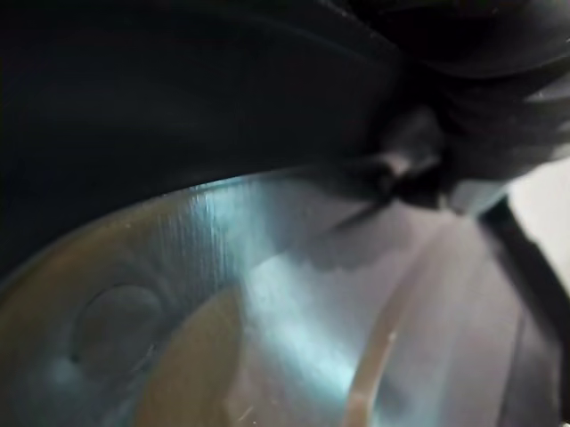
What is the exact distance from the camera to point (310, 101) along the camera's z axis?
2.73 inches

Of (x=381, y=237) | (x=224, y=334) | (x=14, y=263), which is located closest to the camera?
(x=14, y=263)

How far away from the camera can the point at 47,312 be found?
0.055 metres

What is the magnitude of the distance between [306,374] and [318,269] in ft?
0.104

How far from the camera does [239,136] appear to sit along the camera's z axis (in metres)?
0.068

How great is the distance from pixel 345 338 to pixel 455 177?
6.8cm

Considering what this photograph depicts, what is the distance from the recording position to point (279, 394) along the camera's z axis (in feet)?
0.243

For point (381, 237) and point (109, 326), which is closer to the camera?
point (109, 326)

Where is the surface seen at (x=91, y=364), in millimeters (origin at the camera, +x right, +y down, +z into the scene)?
(-43, 30, 57)

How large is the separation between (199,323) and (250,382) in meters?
0.021

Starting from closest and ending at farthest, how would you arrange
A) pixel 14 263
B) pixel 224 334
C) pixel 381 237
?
1. pixel 14 263
2. pixel 224 334
3. pixel 381 237

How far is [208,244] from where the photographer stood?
0.242ft

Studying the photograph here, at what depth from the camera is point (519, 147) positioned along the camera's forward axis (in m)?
0.070

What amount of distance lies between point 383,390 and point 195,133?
0.099m

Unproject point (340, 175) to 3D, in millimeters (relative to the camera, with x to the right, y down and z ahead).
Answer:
(17, -16, 94)

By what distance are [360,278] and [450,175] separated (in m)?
0.049

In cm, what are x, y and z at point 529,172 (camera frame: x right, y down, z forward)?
(6.9, -1.5, 7.8)

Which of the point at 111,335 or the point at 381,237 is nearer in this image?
the point at 111,335

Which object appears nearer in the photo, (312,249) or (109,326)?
(109,326)

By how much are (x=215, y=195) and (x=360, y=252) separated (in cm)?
6.0

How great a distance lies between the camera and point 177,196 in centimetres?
6.9

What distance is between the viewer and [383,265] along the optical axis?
11.1 centimetres

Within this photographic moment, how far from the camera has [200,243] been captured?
0.073 meters
